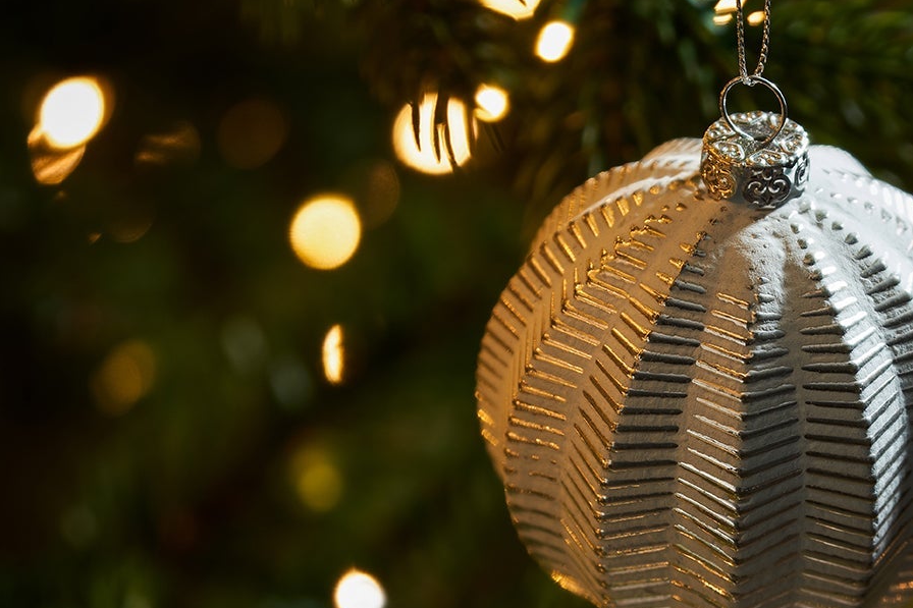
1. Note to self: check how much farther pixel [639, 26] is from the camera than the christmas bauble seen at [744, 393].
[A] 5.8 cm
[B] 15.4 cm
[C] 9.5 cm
[A] 5.8 cm
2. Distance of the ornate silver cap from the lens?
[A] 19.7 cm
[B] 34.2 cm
[B] 34.2 cm
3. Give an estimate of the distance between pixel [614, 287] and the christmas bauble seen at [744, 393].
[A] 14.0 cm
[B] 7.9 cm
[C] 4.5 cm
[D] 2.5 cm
[D] 2.5 cm
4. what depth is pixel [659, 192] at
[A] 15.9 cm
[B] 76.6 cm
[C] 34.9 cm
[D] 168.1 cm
[C] 34.9 cm
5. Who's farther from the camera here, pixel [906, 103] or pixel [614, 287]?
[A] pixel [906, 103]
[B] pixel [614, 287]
[A] pixel [906, 103]
